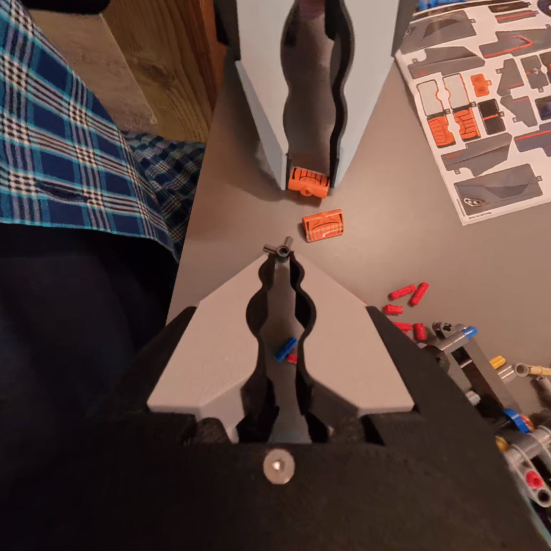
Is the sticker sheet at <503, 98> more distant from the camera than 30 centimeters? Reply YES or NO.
NO

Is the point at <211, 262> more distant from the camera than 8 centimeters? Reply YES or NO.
YES

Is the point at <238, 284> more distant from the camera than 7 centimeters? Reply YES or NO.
YES

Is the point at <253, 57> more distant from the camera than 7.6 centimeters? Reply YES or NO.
YES

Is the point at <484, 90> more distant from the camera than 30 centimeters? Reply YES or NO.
NO

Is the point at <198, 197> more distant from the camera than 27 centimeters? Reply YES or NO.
NO

